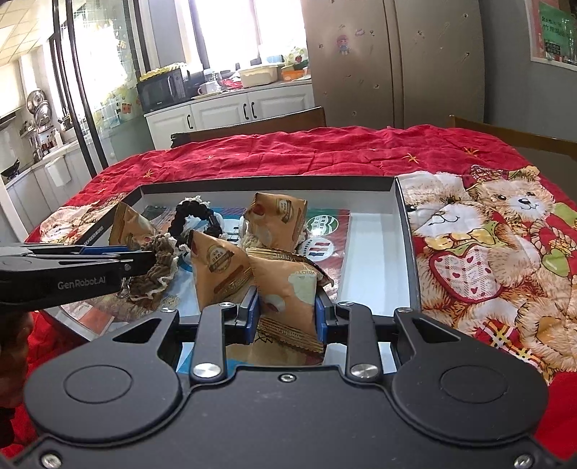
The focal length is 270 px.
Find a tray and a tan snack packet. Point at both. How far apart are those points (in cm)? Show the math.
Tray: pixel (379, 277), depth ~ 18.7 cm
Tan snack packet: pixel (275, 219), depth ~ 19.1 cm
Offset across the image ~ 8.7 cm
Depth offset = 19.1 - 18.7 = 0.4 cm
Straight-line distance = sqrt(offset across the image**2 + depth offset**2) = sqrt(8.7**2 + 0.4**2) = 8.7 cm
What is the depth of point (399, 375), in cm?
5.1
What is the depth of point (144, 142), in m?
1.97
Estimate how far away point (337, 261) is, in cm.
20.5
